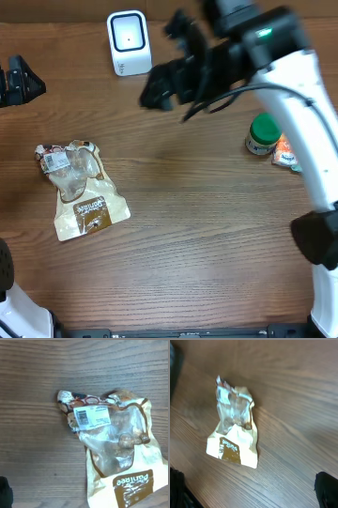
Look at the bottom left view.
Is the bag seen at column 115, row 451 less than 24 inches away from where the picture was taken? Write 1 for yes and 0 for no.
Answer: 1
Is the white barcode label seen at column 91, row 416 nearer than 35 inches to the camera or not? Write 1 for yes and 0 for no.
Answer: 1
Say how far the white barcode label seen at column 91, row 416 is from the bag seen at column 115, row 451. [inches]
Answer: Measured in 3D, the distance from the white barcode label seen at column 91, row 416 to the bag seen at column 115, row 451 is 2.8 inches.
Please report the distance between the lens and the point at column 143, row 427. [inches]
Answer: Relative to the camera, the point at column 143, row 427 sits at a depth of 15.0 inches.
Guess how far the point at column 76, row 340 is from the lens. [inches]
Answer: The z-distance from the camera to the point at column 76, row 340 is 14.8 inches.
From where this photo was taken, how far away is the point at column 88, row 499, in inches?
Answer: Seen from the camera, the point at column 88, row 499 lies at a depth of 15.3 inches.
